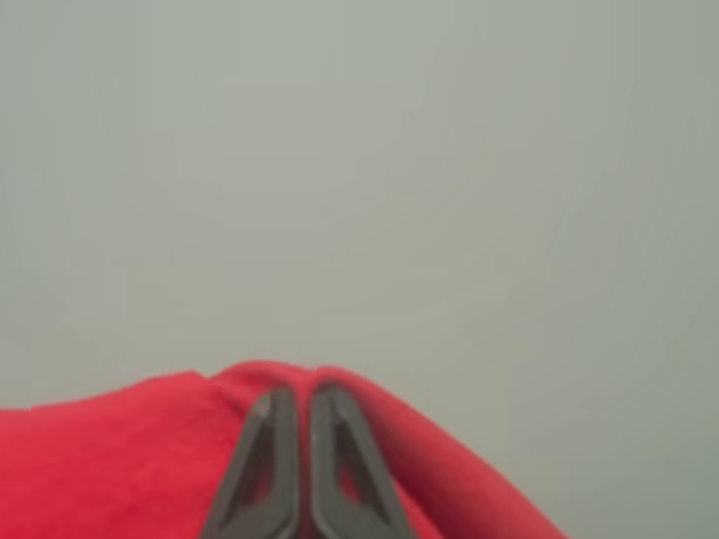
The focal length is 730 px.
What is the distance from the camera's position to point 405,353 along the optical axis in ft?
1.984

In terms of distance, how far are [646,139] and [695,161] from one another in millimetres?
38

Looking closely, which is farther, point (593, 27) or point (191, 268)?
point (191, 268)

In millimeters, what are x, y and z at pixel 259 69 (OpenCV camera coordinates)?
(-78, -154, 585)

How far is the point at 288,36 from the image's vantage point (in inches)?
22.75

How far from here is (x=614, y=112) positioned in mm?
553

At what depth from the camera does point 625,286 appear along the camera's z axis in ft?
1.868

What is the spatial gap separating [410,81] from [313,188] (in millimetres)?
109

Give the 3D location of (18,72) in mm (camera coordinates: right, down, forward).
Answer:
(-285, -164, 615)

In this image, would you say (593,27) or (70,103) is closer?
(593,27)

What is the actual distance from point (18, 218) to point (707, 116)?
1.833ft

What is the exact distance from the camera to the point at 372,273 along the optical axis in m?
0.599

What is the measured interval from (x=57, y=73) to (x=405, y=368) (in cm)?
37.8

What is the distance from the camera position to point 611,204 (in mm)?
563

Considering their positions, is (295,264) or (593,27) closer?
(593,27)

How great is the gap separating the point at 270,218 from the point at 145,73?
0.152 m

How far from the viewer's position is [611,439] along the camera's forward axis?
588 mm

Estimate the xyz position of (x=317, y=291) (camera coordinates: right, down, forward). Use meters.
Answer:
(-0.035, 0.019, 0.608)

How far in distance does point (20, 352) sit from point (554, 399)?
48.1 centimetres

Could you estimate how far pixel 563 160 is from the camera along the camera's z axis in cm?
56.3

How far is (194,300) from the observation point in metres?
0.626
